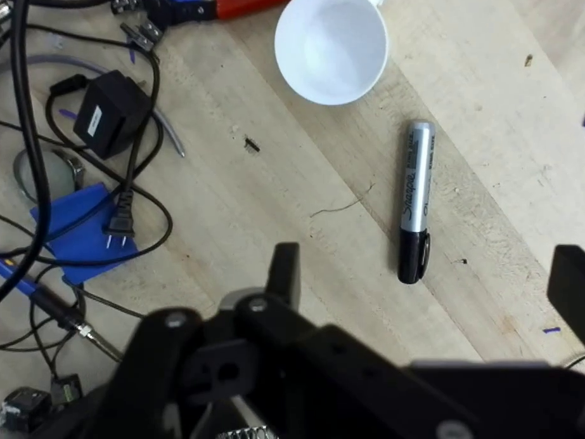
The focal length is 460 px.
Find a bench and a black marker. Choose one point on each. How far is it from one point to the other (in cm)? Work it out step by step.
Bench: pixel (527, 185), depth ≈ 37.9 cm
Black marker: pixel (416, 195), depth ≈ 37.4 cm
Gap in the image plane ≈ 9.1 cm
Depth gap = 37.9 − 37.4 = 0.5 cm
Total distance = √(gap in the image plane² + depth gap²) = √(9.1² + 0.5²) = 9.1 cm
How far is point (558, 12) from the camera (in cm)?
33.9
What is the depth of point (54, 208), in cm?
42.1
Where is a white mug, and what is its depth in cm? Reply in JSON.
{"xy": [331, 45], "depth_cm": 35.6}
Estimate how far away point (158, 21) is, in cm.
37.7
